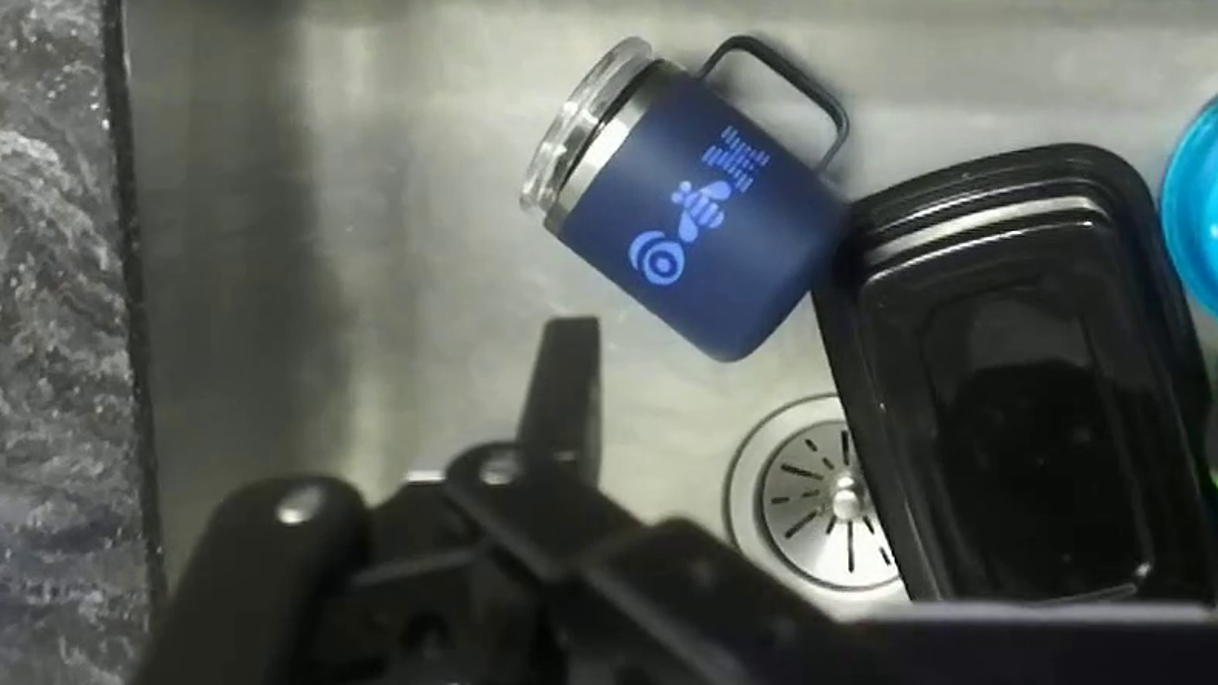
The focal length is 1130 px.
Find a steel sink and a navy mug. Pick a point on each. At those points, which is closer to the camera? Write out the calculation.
Steel sink: at (413, 327), depth ~ 55.7 cm
Navy mug: at (706, 234), depth ~ 43.5 cm
Compare the depths: 43.5 < 55.7
Closer to the camera: navy mug
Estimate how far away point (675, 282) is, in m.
0.444
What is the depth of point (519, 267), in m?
0.541
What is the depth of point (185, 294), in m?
0.468
